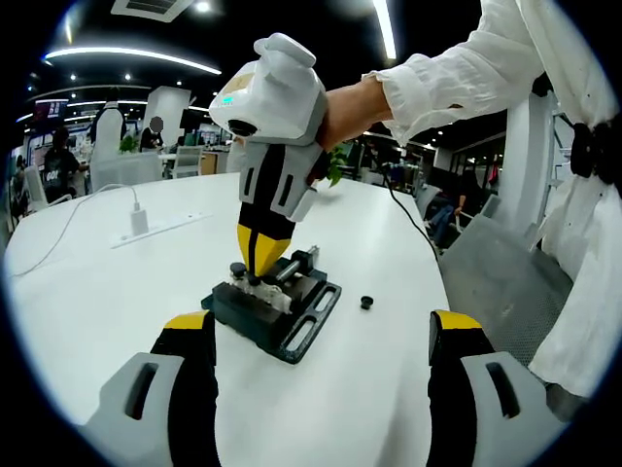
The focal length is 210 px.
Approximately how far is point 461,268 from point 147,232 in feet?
2.215

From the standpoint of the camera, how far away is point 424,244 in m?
0.584

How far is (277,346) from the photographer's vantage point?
18.0 cm

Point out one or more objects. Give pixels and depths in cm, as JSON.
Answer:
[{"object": "dark stopper", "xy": [238, 269], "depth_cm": 20.2}, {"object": "vise", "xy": [277, 311], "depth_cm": 18.4}, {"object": "loose stopper", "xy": [366, 303], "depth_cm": 26.9}]

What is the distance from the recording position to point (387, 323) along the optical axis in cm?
24.8

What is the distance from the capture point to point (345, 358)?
0.187m

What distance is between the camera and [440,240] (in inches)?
91.56

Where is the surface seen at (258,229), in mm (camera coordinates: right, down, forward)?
(-54, 1, 181)

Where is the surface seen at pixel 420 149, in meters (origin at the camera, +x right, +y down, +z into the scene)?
(3.126, -2.397, 5.395)

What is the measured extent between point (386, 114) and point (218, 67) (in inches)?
213.15

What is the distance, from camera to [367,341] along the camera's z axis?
0.215 meters

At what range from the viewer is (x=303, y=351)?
0.605ft

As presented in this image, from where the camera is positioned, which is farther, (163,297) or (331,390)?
(163,297)

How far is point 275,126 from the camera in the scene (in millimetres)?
123

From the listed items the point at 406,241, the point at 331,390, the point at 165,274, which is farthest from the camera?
the point at 406,241

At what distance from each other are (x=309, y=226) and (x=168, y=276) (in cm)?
39.8

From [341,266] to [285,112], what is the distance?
0.318 m

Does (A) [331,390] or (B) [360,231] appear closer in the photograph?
(A) [331,390]
